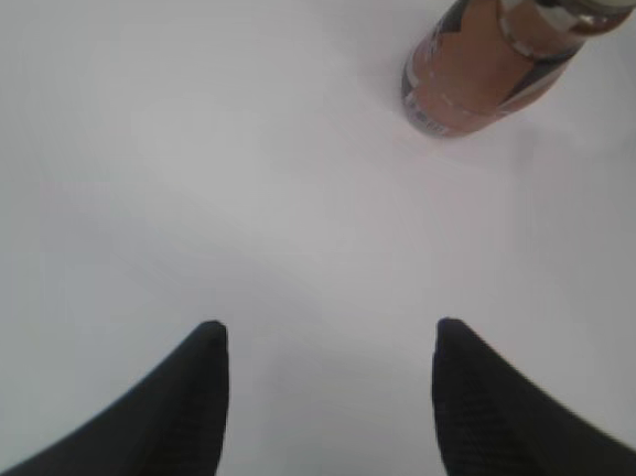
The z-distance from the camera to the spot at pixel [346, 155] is 30 cm.
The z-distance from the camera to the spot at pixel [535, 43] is 19 cm.
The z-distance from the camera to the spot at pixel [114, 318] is 28 cm.
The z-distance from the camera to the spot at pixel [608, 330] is 32 cm.
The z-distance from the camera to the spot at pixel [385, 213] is 30 cm.
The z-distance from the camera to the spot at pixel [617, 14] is 17 cm.
